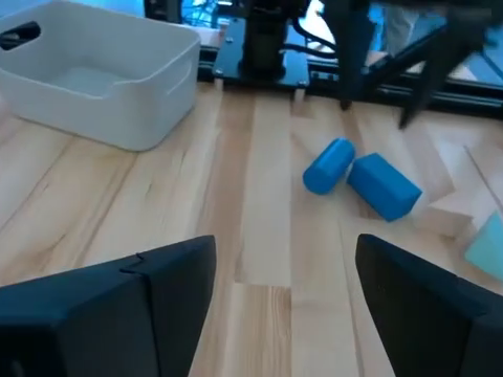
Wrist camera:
the blue block at (378, 182) left-right offset relative to the gripper	104 mm right.
TCP to the blue block at (378, 182) along tool axis	201 mm.
end effector lateral offset to the cylinder at (327, 169)	57 mm right.
the cylinder at (327, 169) forward separation from the jaw tips along the tool axis	209 mm.
